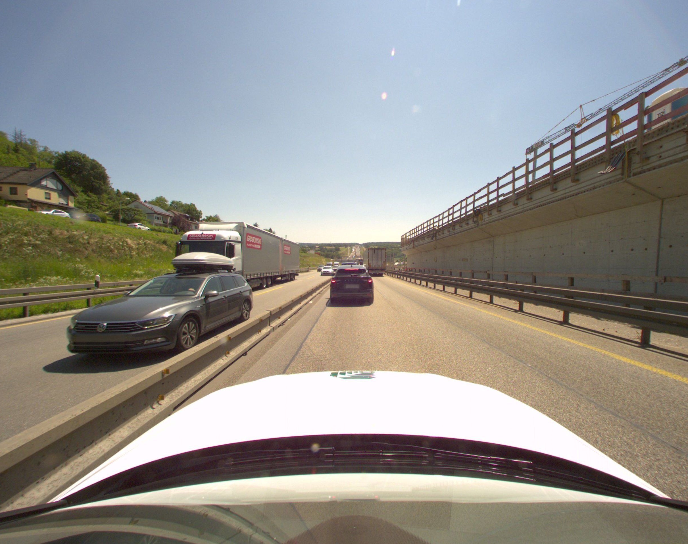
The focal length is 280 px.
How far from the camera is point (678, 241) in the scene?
785 cm

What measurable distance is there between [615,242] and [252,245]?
55.5 feet

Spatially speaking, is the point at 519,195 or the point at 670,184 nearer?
the point at 670,184

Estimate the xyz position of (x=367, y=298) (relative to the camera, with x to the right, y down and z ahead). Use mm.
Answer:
(901, 1012, 10675)

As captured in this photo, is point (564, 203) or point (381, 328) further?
point (564, 203)

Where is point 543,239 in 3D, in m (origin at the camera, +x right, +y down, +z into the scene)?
(9.97, -1.62, 13.61)

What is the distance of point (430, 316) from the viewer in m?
8.30

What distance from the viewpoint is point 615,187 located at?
28.7ft

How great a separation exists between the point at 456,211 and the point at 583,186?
488 inches

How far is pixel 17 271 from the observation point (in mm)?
17316

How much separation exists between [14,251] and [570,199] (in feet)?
112

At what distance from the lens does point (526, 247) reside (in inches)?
586

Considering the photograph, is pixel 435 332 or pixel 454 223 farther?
pixel 454 223

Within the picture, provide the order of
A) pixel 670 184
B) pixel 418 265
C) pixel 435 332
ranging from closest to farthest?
1. pixel 435 332
2. pixel 670 184
3. pixel 418 265

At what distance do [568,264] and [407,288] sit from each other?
8.71 metres

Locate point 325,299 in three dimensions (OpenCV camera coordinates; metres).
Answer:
(-0.87, 1.27, 12.66)

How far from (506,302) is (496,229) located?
7.80 meters

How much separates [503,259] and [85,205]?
8460cm

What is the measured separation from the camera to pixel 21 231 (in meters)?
22.5

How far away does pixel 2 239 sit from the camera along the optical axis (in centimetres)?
2008

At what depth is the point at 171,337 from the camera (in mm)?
5275

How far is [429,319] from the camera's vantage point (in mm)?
7916

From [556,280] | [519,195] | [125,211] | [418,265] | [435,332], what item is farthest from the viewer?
[125,211]
